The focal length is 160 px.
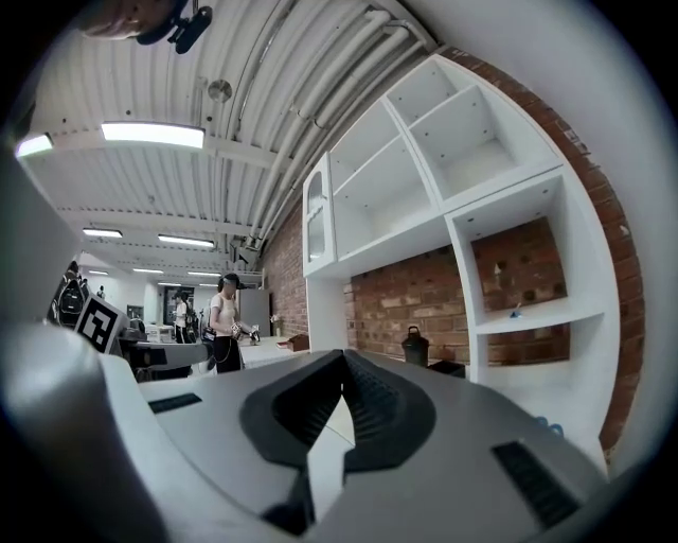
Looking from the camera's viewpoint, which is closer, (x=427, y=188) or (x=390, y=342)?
(x=427, y=188)

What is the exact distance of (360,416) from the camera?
7.9 centimetres

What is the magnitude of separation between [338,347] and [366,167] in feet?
2.868

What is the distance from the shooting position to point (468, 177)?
432 mm

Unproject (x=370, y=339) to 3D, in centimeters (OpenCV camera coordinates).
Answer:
(15.5, 37.6, 84.6)

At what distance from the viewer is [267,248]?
320.0 centimetres

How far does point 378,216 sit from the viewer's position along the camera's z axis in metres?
0.777

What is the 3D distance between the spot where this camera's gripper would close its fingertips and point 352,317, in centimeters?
91.0

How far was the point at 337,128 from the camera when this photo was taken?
3.652 ft

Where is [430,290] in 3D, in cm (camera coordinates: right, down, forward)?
(36.2, 7.3, 60.7)

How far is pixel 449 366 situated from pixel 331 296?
65.2 cm

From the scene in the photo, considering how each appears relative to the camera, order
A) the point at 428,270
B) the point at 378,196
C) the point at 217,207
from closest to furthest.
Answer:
the point at 428,270
the point at 378,196
the point at 217,207

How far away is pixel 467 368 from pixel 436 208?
0.545 meters

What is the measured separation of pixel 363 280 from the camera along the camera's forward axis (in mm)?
925

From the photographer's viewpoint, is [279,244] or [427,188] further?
[279,244]

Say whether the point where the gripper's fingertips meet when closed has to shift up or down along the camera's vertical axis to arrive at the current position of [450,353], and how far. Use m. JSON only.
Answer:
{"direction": "down", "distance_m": 0.260}

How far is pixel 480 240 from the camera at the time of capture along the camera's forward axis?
0.459m

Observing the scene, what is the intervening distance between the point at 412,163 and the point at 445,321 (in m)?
0.619

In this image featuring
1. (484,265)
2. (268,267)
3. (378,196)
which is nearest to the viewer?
(484,265)

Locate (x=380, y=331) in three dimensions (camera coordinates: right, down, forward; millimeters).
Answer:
(201, 308, 794)

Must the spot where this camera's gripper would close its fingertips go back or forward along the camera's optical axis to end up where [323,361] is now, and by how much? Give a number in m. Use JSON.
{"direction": "back", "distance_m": 0.019}

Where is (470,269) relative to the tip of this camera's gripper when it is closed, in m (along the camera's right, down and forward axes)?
(0.307, -0.059, 0.209)

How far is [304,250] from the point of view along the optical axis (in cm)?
84.7

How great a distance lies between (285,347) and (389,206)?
1.413 m

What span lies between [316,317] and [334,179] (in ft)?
2.309

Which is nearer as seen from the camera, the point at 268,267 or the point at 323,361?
the point at 323,361

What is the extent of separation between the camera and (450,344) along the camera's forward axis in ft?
1.688
